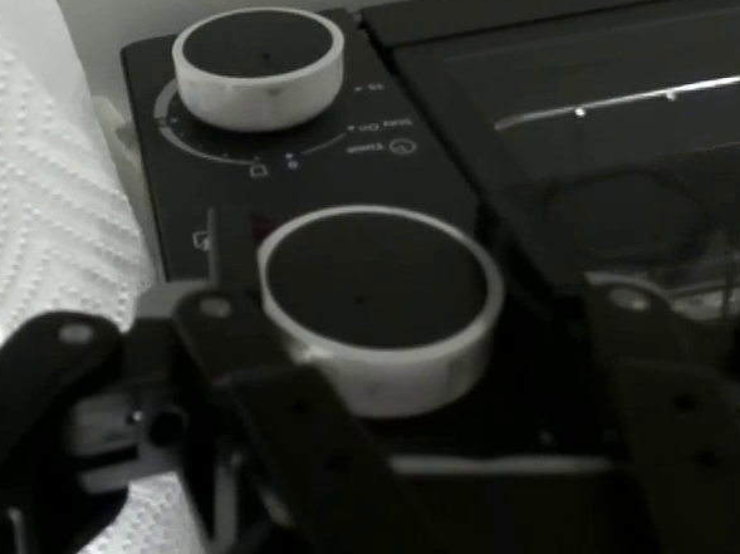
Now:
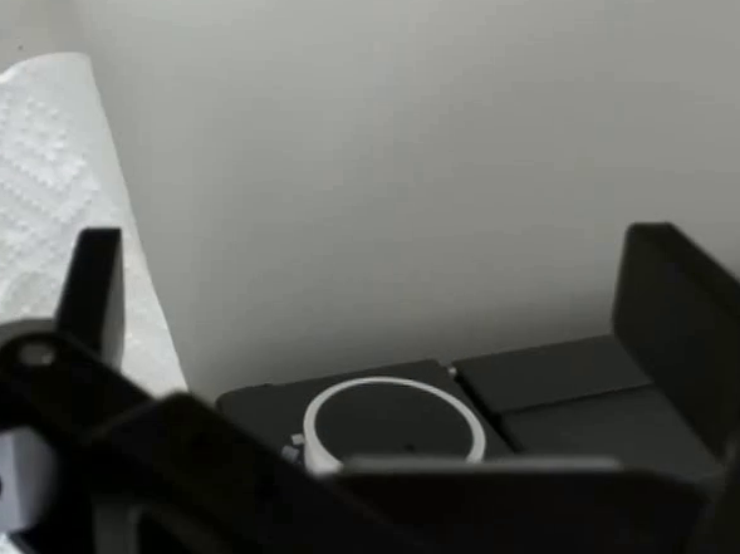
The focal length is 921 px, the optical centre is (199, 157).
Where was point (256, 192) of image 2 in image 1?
out of view
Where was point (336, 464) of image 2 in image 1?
[193, 69]
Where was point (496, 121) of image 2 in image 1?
out of view
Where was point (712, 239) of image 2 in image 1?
out of view
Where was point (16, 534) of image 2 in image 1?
on the gripper
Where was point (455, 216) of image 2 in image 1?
out of view
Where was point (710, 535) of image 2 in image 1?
on the gripper
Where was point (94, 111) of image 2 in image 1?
out of view
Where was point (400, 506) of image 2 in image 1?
on the gripper
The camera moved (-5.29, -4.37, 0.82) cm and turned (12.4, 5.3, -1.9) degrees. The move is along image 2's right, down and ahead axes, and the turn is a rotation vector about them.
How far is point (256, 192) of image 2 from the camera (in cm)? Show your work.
In image 1: out of view, so can't triangulate
Estimated depth ≈ 27.7 cm
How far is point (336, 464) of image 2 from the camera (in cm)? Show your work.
In image 1: (193, 69)
Lens distortion: small
With the camera's turn undone = (193, 69) rotated by (-12.4, -5.3, 1.9) degrees = (107, 268)
Shift in x = 107 - 336 = -229 px
Pixels from centre = 107 - 199 = -92 px
Depth = (focal length × move right - pixels from centre × move ahead) / shift = (921 × (-5.29) - (-92) × 0.82) / (-229) = (-4872.09 - (-75.44)) / (-229) = -4796.65 / (-229) = 20.9 cm
